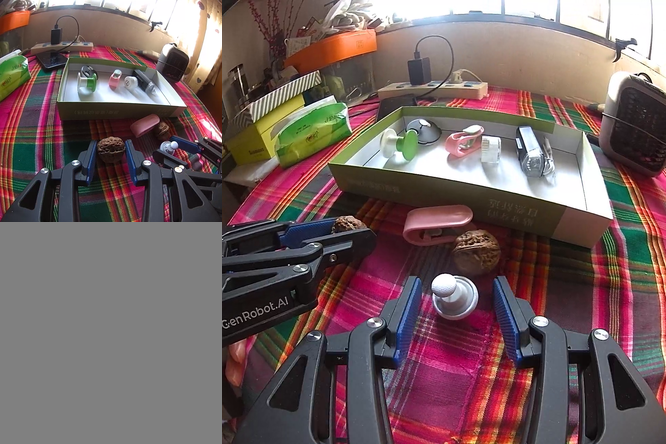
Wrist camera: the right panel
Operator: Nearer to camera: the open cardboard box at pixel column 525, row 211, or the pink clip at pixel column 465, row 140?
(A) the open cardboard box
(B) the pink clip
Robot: A
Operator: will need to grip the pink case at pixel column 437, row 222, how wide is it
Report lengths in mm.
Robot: 25 mm
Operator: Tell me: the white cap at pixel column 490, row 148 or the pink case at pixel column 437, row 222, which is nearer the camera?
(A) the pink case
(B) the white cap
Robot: A
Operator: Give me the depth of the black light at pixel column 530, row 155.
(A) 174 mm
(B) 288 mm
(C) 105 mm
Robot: A
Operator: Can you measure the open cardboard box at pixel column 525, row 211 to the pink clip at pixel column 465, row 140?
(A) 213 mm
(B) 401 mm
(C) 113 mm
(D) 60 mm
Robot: C
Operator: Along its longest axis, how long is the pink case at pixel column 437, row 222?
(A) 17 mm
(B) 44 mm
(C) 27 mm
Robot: B
